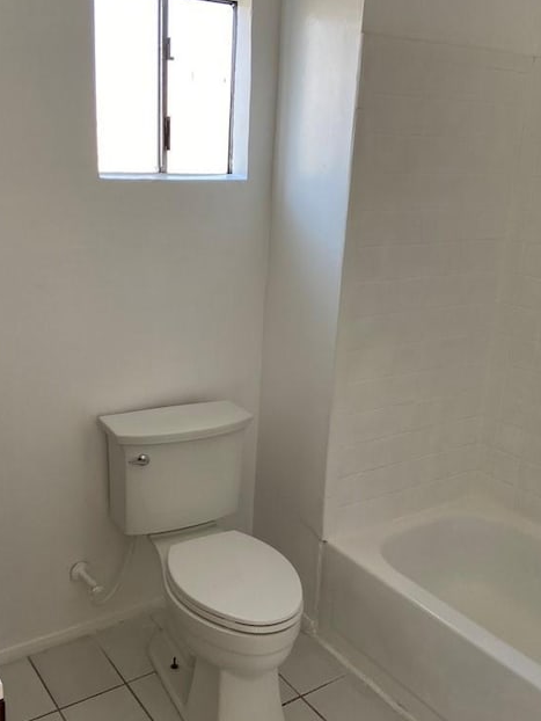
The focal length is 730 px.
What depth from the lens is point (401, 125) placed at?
2060mm

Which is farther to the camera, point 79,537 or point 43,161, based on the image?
point 79,537

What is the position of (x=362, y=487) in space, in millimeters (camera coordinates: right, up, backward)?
(290, -404, -2344)

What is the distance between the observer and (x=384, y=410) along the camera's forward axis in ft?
7.59

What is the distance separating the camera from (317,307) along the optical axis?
2.20m

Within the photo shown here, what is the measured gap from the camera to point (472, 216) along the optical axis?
2.30 metres

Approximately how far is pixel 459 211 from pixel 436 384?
0.56 meters

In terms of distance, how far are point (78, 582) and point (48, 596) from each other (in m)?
0.10

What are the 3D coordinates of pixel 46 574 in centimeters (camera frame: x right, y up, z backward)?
(-68, -65, -221)

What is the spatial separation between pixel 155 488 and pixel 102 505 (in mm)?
242

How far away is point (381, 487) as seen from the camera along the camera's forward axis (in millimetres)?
2390

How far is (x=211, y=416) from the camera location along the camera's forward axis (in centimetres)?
222

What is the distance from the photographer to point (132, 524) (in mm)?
2138

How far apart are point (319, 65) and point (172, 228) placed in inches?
24.7

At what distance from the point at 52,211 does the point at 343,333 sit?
89 cm

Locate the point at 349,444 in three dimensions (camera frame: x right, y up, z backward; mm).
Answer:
(243, -260, -2273)

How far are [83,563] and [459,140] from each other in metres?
1.72

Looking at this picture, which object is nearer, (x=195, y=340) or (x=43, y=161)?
(x=43, y=161)

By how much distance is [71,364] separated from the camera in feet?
6.82

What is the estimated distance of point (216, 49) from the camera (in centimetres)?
222

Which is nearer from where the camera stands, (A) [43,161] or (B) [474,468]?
(A) [43,161]
